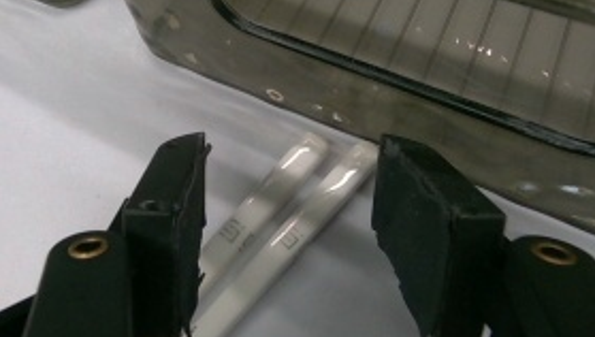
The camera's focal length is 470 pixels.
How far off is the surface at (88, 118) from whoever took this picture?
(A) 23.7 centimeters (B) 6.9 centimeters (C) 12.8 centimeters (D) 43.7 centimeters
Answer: (C) 12.8 centimeters
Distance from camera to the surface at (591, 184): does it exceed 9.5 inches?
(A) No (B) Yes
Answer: (A) No
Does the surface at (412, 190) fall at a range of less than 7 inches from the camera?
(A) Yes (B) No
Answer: (A) Yes
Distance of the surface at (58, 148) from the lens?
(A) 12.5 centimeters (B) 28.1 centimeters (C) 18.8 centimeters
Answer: (A) 12.5 centimeters
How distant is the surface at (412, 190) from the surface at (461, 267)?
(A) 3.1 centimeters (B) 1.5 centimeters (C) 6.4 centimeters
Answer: (B) 1.5 centimeters
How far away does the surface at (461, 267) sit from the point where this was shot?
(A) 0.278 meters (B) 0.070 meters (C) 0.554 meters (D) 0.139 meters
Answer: (B) 0.070 meters
